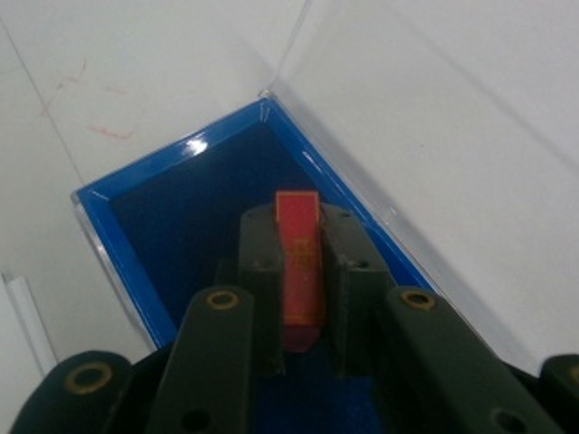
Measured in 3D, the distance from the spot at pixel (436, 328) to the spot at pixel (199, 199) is ninety-three millimetres.
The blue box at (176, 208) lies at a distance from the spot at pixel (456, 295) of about one hundred six millimetres.
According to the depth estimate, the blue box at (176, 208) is one hundred thirty-four millimetres from the camera.
